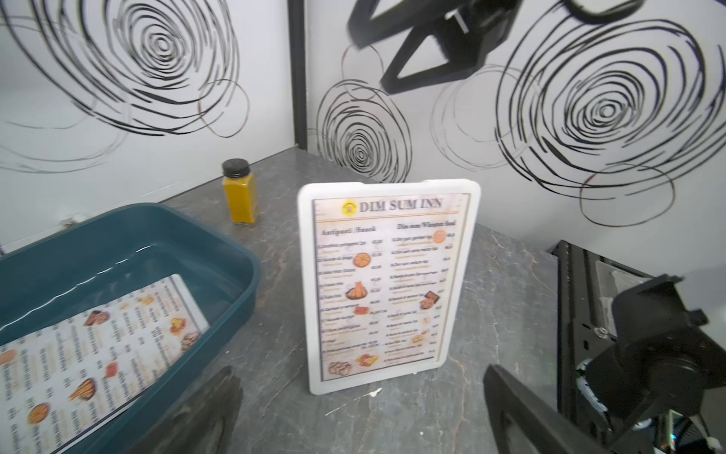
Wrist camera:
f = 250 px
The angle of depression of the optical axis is 38 deg.
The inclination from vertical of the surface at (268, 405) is 90 deg.
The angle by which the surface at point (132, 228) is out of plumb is 7 deg.
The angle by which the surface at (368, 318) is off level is 73 deg.
